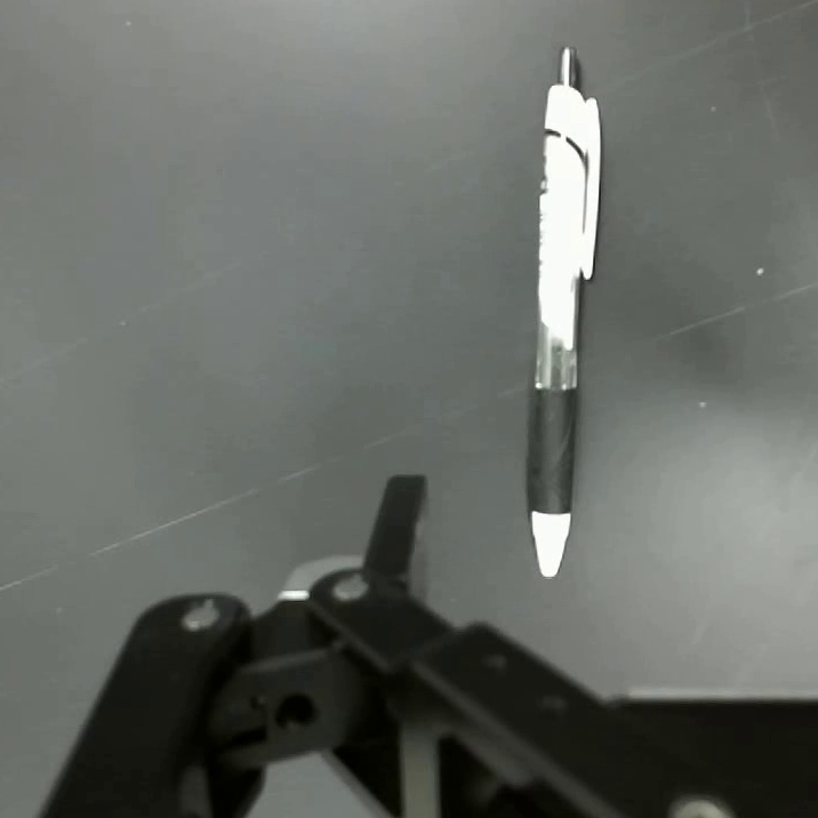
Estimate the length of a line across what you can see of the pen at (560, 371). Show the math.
Real size ≈ 14.0 cm
Endpoints: (550, 577), (576, 61)
Apparent size = √((576 − 550)² + (577 − 61)²) = 517 px
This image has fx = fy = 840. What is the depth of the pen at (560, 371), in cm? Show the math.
Distance from the camera = focal length × real size / apparent size = 840 × 14.0 / 517 = 22.7 cm
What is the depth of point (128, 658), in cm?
9.9
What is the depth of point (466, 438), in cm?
23.7
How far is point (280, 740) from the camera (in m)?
0.11
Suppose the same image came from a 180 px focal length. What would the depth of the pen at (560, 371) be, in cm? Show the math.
Distance from the camera = focal length × real size / apparent size = 180 × 14.0 / 517 = 4.9 cm
